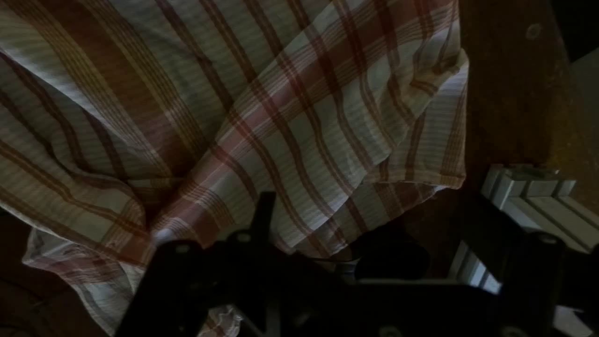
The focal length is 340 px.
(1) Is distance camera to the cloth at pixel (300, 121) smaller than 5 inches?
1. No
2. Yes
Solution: 1
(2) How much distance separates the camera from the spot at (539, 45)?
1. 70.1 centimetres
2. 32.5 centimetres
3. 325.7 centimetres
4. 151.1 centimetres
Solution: 2
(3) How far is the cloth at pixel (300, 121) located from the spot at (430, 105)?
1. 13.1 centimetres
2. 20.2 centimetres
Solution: 1
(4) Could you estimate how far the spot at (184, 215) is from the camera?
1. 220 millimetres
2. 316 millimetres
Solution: 2
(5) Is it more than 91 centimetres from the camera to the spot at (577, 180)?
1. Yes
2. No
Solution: 2
